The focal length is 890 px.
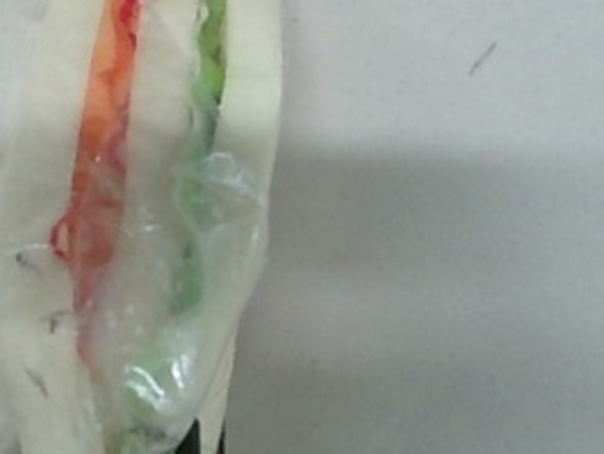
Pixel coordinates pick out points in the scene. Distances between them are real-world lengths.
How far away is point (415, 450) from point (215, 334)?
12.2 centimetres

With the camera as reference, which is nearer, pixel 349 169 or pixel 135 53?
pixel 135 53

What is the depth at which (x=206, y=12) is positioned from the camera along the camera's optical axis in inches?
6.67

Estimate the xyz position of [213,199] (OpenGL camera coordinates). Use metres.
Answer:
(-0.015, 0.005, -0.144)

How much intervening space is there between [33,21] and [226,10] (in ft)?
0.176

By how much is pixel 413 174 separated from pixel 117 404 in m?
0.122

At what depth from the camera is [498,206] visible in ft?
0.767

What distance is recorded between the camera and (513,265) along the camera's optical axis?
23.8 cm

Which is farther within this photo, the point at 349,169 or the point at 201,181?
the point at 349,169

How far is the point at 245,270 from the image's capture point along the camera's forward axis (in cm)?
14.4

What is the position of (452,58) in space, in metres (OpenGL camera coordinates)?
(0.036, 0.042, -0.223)

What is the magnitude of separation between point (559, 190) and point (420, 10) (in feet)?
0.195

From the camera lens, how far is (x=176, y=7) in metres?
0.168

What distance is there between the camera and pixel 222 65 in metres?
0.163

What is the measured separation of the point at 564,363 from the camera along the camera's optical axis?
0.248 meters

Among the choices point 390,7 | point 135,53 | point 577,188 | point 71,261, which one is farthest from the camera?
point 577,188

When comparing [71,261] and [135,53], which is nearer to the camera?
[71,261]

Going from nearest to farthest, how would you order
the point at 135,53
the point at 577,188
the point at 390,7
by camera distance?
the point at 135,53 < the point at 390,7 < the point at 577,188

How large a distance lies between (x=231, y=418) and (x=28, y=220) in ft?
0.343

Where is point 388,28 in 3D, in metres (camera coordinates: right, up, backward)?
(0.021, 0.048, -0.218)

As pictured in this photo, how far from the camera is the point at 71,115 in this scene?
151mm

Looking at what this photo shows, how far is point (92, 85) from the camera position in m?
0.155
